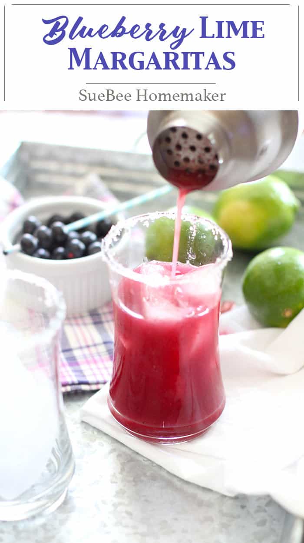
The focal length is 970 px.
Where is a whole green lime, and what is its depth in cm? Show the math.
Location: (256, 212)
Edge pixels: (219, 225), (296, 199)
Apparent span = sqrt((296 - 219)**2 + (225 - 199)**2) = 81 px
Actual span ~ 5.9 cm
Distance = focal length * actual span / apparent span = 970 * 5.9 / 81 = 70.7 cm
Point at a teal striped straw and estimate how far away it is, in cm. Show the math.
Location: (118, 208)
Edge pixels: (64, 229), (171, 187)
Apparent span = sqrt((171 - 64)**2 + (229 - 187)**2) = 115 px
Actual span ~ 8.4 cm
Distance = focal length * actual span / apparent span = 970 * 8.4 / 115 = 70.9 cm
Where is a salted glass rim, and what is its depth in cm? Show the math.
Location: (153, 216)
Edge pixels: (101, 248), (230, 243)
Apparent span = sqrt((230 - 101)**2 + (248 - 243)**2) = 129 px
Actual span ~ 7.0 cm
Distance = focal length * actual span / apparent span = 970 * 7.0 / 129 = 52.6 cm
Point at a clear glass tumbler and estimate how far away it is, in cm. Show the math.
Location: (166, 325)
Edge pixels: (166, 213), (166, 442)
Apparent span = 442 - 213 = 229 px
Actual span ~ 12.6 cm
Distance = focal length * actual span / apparent span = 970 * 12.6 / 229 = 53.4 cm
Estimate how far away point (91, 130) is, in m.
0.83
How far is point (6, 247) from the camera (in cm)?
65.1
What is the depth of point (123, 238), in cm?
55.1
